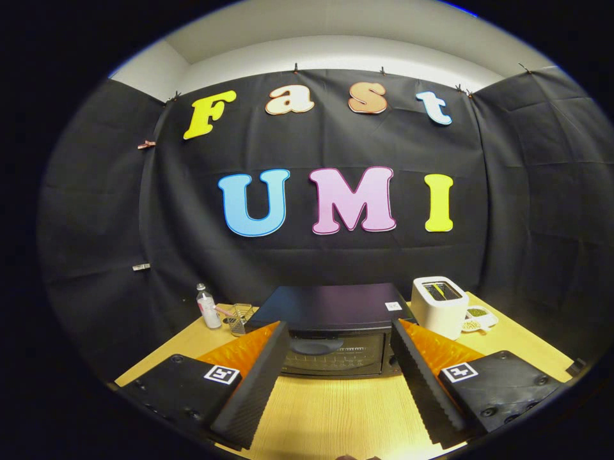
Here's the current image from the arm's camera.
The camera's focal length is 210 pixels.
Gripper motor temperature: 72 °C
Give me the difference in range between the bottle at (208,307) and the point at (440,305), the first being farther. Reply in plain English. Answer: Behind the point at (440,305), at a greater camera distance, sits the bottle at (208,307), by 176 mm.
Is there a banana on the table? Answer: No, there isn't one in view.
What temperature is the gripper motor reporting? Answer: The gripper motor is reporting 72 °C.
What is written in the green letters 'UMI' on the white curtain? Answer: The curtain is black, and UMI is blue, pink and yellow.
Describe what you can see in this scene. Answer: A gripper with two dark jaws and orange inner parts reaches toward a dark oven-like appliance on a light wooden table. A bottle stands to the left and a white rounded appliance sits to the right. Behind them, colorful letters are attached to a black curtain.
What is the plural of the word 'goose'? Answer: The plural of 'goose' is 'geese'.
